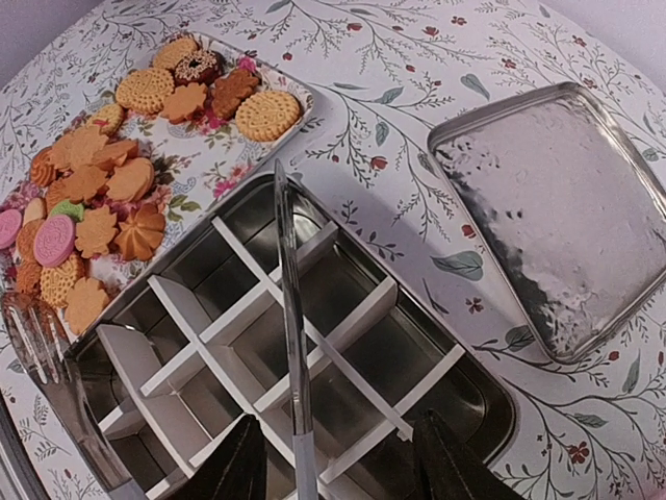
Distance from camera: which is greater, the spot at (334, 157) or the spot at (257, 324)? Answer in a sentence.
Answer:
Of the spot at (334, 157) and the spot at (257, 324), the one with the larger depth is the spot at (334, 157).
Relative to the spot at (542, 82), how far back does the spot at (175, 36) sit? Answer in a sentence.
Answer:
Taking the spot at (542, 82) as the reference, the spot at (175, 36) is farther away by 2.5 inches.
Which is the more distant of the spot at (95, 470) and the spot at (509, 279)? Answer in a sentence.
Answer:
Of the two, the spot at (95, 470) and the spot at (509, 279), the farther is the spot at (509, 279).
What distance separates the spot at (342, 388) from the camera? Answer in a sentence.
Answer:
Relative to the camera, the spot at (342, 388) sits at a depth of 7.5 inches.
